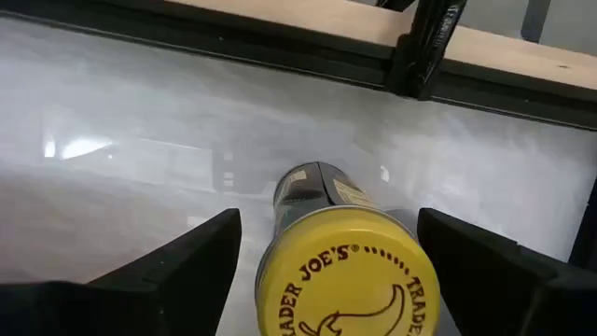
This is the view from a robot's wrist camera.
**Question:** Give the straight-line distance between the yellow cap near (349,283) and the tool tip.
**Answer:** roughly 3.7 centimetres

